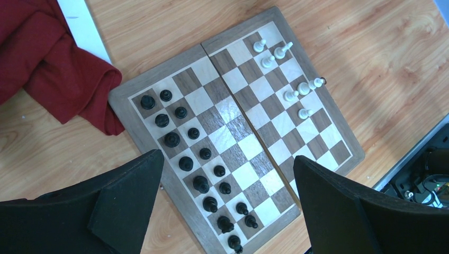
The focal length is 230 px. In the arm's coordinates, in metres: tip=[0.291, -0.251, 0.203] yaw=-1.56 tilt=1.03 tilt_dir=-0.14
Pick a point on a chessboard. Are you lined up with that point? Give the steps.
Chessboard: at (201, 108)
Going straight down, the gripper lands at: (199, 158)
Gap right in the picture ≈ 0.001 m
Gap up in the picture ≈ 0.068 m
Picture right, in the arm's axes = (cos(yaw), sin(yaw)) = (cos(-1.56), sin(-1.56)) = (0.011, -1.000)
Picture up, in the arm's axes = (-sin(yaw), cos(yaw)) = (1.000, 0.011)
Move = gap right × picture right + gap up × picture up = 0.001 × (0.011, -1.000) + 0.068 × (1.000, 0.011) = (0.068, 0.000) m
New position = tip + move = (0.291, -0.251) + (0.068, 0.000) = (0.359, -0.251) m
Length of the move = √(0.068² + 0.000²) = 0.068 m
Lined up (within 0.02 m)? 0.068 ≥ 0.02, so no
